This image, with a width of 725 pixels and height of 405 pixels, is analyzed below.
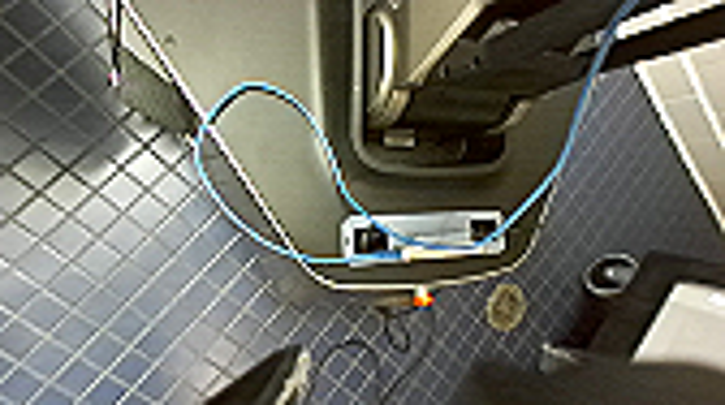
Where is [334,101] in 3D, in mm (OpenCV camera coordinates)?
(-24, -118, 407)

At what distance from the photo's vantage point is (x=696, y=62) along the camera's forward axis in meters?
0.987

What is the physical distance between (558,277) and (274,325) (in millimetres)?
744

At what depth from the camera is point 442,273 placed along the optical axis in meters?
0.451

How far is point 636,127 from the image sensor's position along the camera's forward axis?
3.578ft

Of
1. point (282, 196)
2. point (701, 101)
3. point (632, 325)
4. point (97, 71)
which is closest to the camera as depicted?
point (282, 196)

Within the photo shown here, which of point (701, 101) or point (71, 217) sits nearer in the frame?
point (71, 217)

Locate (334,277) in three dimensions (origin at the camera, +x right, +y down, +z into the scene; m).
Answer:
(-0.024, 0.067, 0.402)

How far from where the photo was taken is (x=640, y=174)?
43.75 inches

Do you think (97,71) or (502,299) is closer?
(97,71)

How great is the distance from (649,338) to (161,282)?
0.942m

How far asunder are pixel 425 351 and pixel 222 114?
2.281 feet

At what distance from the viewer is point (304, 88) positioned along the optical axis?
1.329 ft

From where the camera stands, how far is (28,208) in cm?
56.5

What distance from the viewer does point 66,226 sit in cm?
58.4

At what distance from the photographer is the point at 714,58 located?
3.138ft

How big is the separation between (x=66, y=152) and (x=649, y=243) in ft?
4.715
